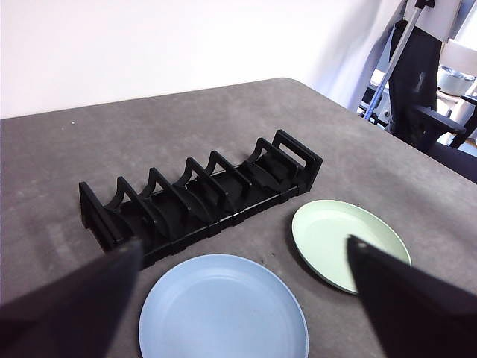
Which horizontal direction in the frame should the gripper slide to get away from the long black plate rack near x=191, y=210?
right
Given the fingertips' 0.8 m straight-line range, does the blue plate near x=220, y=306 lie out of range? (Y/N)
N
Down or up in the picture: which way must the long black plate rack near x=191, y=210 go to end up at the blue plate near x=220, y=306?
down
